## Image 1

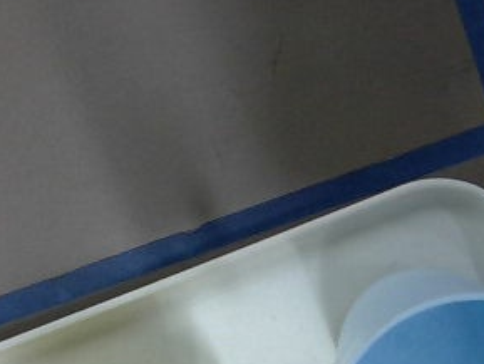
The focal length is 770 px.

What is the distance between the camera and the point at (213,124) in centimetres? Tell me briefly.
The point at (213,124) is at a depth of 26.5 centimeters.
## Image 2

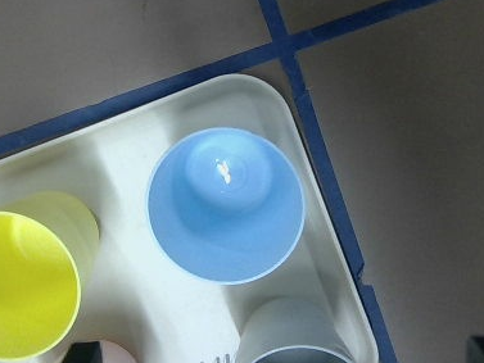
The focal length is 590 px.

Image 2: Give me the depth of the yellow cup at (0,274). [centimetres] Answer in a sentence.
The camera sees the yellow cup at (0,274) at a depth of 32.9 centimeters.
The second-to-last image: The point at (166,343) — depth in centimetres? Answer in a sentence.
From the lens, the point at (166,343) is about 27.1 centimeters away.
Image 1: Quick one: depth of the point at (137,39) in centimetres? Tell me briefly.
The camera depth at the point at (137,39) is 26.3 centimeters.
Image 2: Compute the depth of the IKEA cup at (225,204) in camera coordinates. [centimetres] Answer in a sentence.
The distance from the camera to the IKEA cup at (225,204) comes out to 35.5 centimeters.
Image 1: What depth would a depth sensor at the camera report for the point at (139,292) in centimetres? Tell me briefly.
The point at (139,292) sits 26.9 centimeters from the camera.
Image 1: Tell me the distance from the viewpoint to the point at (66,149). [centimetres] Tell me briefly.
The point at (66,149) is at a depth of 26.7 centimeters.
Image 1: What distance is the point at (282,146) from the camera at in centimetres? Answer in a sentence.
Relative to the camera, the point at (282,146) sits at a depth of 26.5 centimeters.
